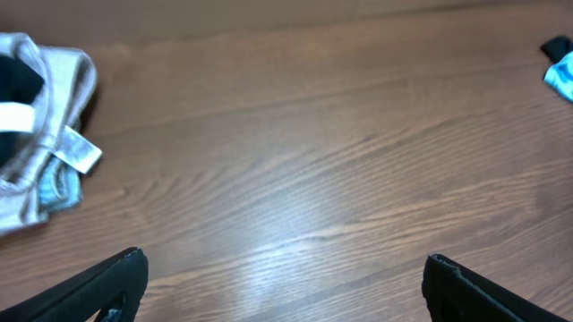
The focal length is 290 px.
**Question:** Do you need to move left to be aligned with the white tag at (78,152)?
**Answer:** yep

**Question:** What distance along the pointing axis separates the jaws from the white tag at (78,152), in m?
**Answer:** ~0.248 meters

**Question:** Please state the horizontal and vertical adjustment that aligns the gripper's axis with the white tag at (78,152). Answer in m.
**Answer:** 0.254 meters to the left, then 0.072 meters down

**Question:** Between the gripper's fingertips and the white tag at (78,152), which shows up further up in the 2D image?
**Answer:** the white tag at (78,152)

